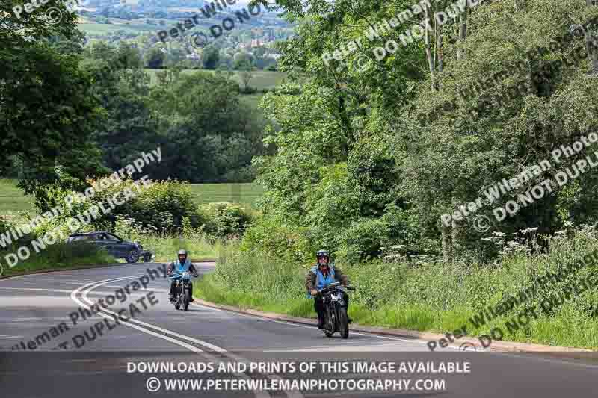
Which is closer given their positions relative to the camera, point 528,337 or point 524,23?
point 528,337

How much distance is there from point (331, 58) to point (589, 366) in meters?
33.8

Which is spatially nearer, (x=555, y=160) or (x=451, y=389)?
(x=451, y=389)

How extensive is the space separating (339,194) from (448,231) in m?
7.62

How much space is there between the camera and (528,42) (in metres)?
33.1

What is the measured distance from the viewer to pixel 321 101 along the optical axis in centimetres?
4972

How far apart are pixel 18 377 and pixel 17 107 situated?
2812 cm

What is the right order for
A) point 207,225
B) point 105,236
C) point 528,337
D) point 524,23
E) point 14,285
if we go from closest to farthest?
point 528,337 < point 524,23 < point 14,285 < point 105,236 < point 207,225

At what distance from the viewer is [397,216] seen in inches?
1602

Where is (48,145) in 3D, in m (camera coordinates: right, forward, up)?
(-9.47, 40.16, 2.01)

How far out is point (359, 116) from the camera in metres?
48.0

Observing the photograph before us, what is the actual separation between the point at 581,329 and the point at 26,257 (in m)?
39.8

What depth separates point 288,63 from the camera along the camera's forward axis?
166 ft

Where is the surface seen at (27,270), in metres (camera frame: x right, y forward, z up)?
(-12.82, 50.06, -3.39)

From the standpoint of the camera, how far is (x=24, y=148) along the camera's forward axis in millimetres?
40562

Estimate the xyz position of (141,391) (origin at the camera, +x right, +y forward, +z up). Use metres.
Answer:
(-1.75, 11.79, -2.14)

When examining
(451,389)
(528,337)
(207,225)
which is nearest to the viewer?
(451,389)

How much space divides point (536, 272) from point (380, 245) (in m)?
21.1

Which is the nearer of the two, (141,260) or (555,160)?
(555,160)

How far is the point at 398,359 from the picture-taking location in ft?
49.4

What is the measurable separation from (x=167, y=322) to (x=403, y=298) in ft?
18.1

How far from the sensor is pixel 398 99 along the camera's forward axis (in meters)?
45.2

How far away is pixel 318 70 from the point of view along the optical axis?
4891 centimetres
